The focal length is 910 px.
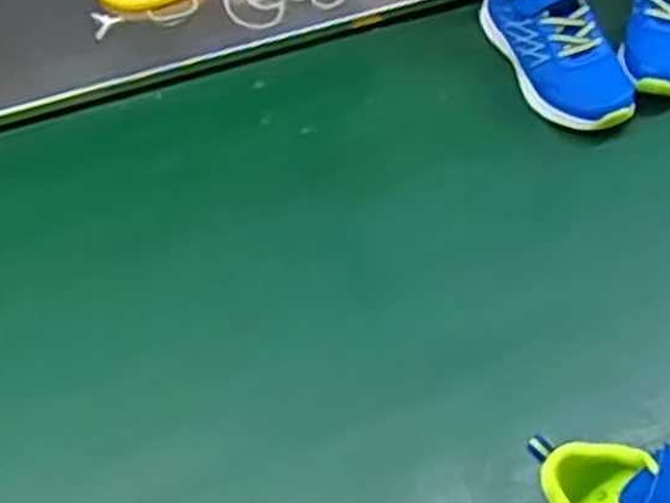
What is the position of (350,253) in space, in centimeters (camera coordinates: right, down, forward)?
(1.5, 0.2, 79.3)

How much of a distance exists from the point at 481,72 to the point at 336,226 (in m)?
0.20

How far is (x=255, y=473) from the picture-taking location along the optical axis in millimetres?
715

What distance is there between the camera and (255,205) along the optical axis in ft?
2.62

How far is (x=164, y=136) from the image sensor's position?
0.82 metres

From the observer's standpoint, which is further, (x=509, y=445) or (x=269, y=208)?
(x=269, y=208)

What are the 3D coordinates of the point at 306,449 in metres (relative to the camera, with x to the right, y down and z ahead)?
(-0.022, 0.160, 0.732)

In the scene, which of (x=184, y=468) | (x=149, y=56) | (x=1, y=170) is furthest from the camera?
(x=149, y=56)

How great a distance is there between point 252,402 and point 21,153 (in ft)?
0.93

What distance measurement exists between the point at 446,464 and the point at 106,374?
0.895ft

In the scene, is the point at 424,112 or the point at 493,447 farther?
the point at 424,112

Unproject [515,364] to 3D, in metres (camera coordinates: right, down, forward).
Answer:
(0.148, 0.093, 0.731)

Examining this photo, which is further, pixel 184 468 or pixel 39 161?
pixel 39 161

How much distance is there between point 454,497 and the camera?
0.64 m

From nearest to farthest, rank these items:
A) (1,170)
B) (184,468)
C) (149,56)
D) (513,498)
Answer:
1. (513,498)
2. (184,468)
3. (1,170)
4. (149,56)

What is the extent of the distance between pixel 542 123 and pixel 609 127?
6.0cm

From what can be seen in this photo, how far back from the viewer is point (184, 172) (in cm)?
80.6

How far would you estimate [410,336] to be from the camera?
2.539ft

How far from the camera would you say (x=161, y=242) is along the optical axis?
30.77 inches

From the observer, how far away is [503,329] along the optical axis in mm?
758

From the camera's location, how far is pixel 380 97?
2.756 feet

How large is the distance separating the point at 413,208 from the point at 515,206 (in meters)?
0.09

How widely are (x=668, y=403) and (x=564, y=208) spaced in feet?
0.64
